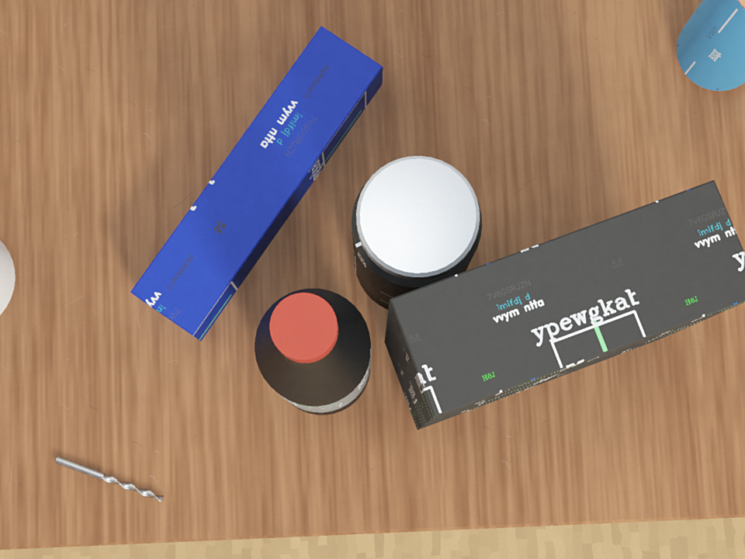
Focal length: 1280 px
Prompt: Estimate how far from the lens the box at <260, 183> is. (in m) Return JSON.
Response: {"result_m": 0.775}

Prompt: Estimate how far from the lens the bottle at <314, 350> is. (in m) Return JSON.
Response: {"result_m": 0.568}

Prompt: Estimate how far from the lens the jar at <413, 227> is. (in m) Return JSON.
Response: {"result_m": 0.662}

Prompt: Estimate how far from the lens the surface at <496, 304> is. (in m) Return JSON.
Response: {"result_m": 0.594}

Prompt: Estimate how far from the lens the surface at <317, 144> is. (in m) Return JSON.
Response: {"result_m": 0.779}

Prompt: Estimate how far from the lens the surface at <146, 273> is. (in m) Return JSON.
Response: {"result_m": 0.767}

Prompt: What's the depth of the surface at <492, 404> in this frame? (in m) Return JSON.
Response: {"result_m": 0.795}

